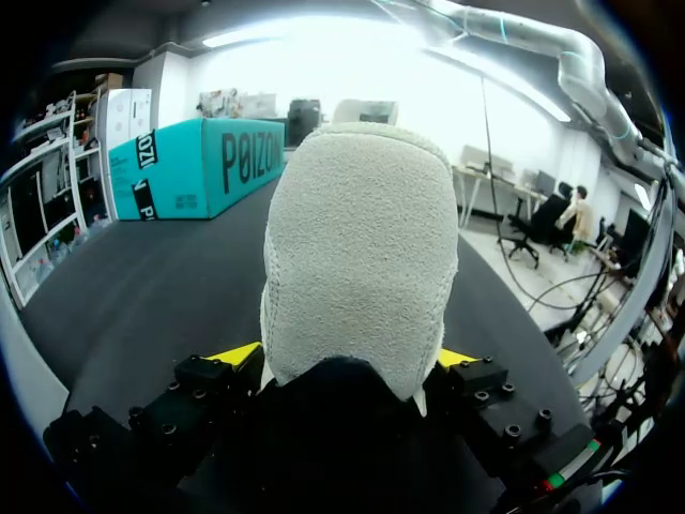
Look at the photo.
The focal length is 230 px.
For this image, is the camera closer to the point at <245, 175> or not, when compared with the point at <486, 302>? True or false? Answer: False
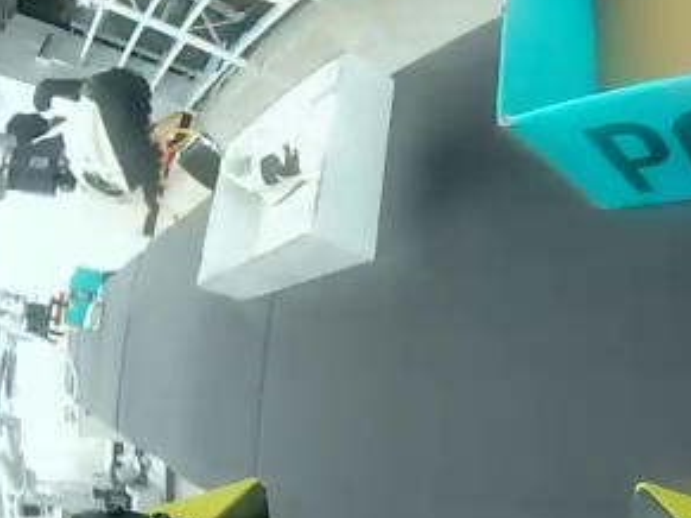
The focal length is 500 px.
For this image, is the camera closer to the point at <93, 371> or not, when compared with the point at <143, 421>? True or false? Answer: False
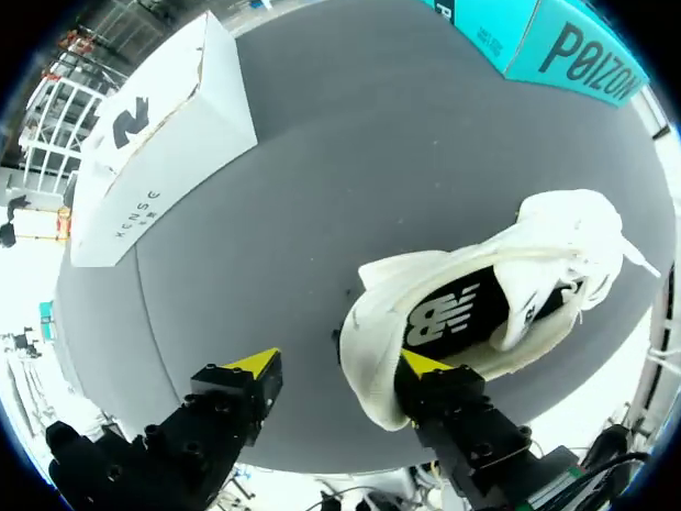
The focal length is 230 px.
For this image, is the camera closer to the point at <148, 256> or not, when compared with the point at <282, 225>? True or false? Answer: False
